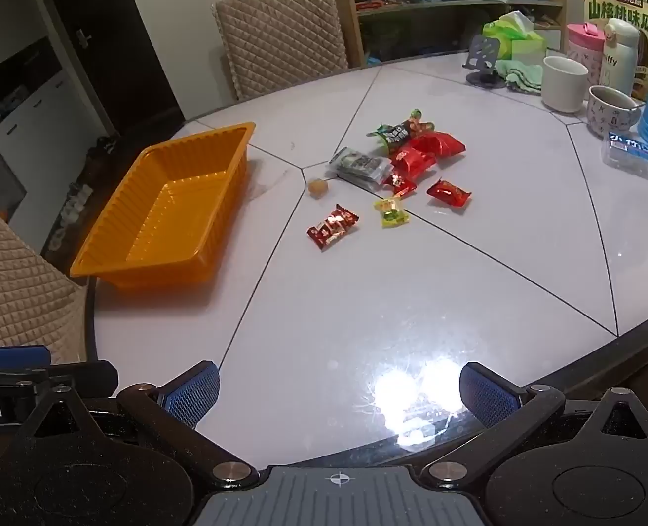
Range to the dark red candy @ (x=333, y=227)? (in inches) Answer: I'd say 16.5 in.
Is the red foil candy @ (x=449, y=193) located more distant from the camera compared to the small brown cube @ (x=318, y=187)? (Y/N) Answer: N
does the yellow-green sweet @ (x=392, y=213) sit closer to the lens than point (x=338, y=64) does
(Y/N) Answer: Y
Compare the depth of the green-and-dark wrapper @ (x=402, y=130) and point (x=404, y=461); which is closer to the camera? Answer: Point (x=404, y=461) is closer.
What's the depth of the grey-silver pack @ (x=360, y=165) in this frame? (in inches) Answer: It's about 18.4 in away.
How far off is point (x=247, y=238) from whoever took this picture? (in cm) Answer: 46.0 cm, roughly.
